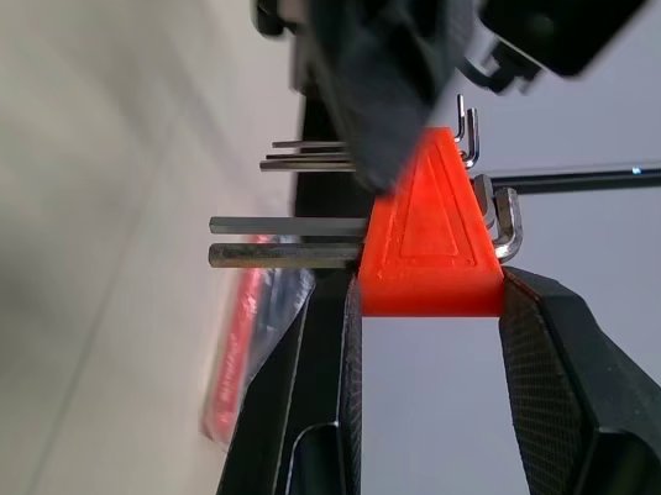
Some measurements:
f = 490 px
<question>Need depth of the spot at pixel <231, 357> from the camera. Measure in centimetres.</question>
<answer>37.5</answer>
<question>Need depth of the spot at pixel <546, 383> from the camera. Measure in centimetres.</question>
<answer>6.8</answer>
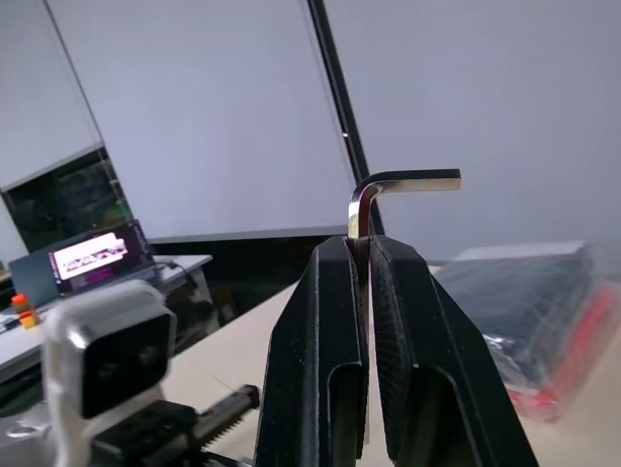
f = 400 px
<question>Need depth of the spot at pixel <72, 323> from the camera. Measure in centimetres.</question>
<answer>15.7</answer>
<question>Need depth of the spot at pixel <605, 354> from the camera. Measure in centimetres.</question>
<answer>37.7</answer>
